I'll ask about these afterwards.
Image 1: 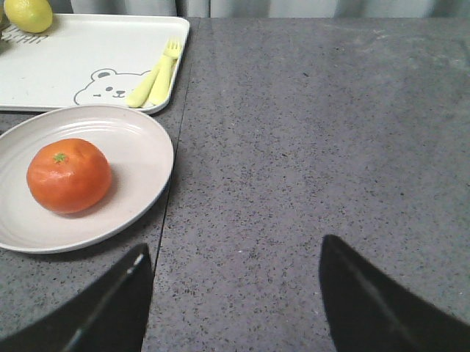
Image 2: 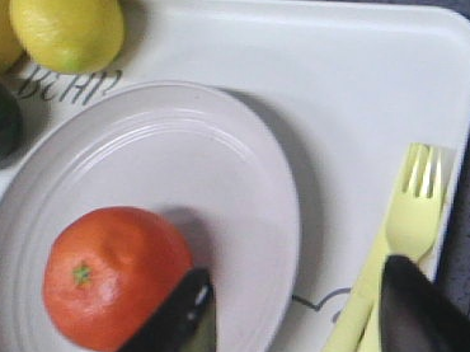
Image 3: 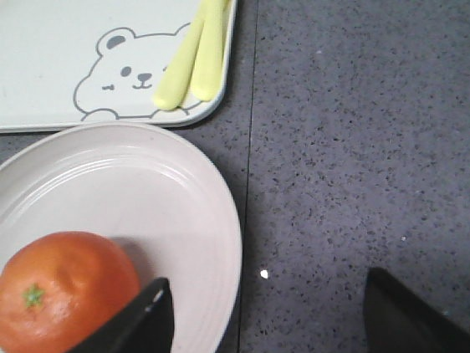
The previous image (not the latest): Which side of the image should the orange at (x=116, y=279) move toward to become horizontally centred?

right

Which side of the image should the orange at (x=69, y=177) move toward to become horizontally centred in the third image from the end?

right

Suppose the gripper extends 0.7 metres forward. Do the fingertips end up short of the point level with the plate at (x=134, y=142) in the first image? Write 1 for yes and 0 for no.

0

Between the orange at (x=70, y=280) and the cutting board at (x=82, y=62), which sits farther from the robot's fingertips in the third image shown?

cutting board

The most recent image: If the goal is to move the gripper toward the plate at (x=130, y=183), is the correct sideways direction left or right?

left

